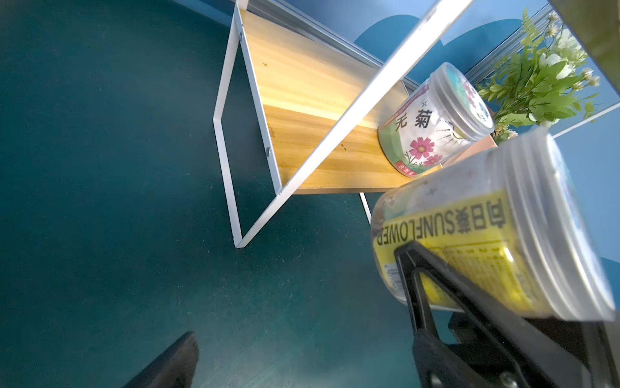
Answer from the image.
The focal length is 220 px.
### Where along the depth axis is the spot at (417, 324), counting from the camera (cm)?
Roughly 10.9 centimeters

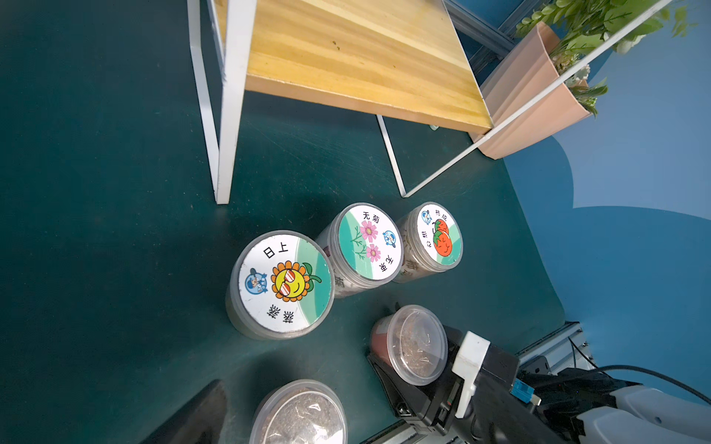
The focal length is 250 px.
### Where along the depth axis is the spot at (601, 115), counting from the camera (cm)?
Roughly 52.4 centimeters

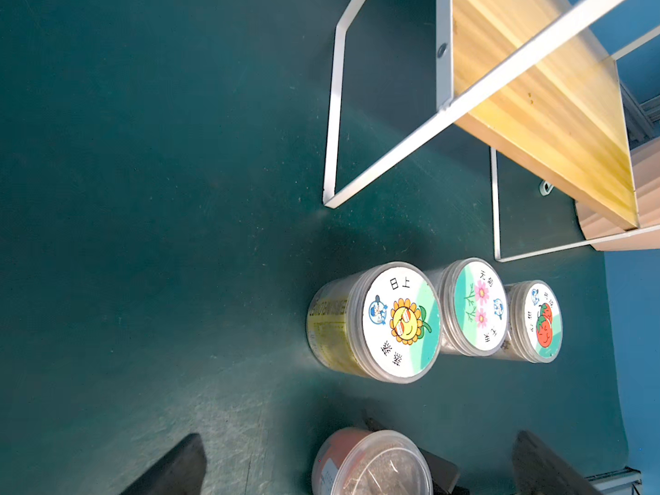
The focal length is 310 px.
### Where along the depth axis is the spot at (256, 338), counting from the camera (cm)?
Roughly 24.9 centimeters

